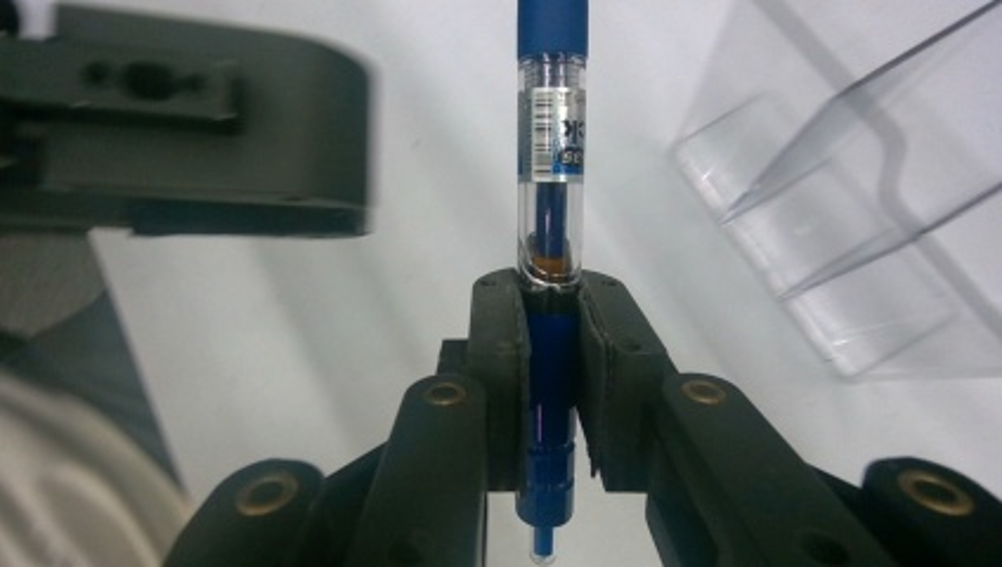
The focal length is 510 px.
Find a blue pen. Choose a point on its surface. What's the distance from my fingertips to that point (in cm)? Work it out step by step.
Where the fingertips would meet: at (540, 322), depth ≈ 11.2 cm
Blue pen: at (554, 29), depth ≈ 8.9 cm
Ahead = object depth - fingertip depth = 8.9 - 11.2 = -2.3 cm
Right of the fingertips ≈ 0.1 cm
Down from the fingertips ≈ -5.3 cm
Distance = √(ahead² + right² + down²) = √((-2.3)² + 0.1² + (-5.3)²) = 5.8 cm
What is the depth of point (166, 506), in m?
0.24
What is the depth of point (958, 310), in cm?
20.2
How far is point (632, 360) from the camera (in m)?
0.08
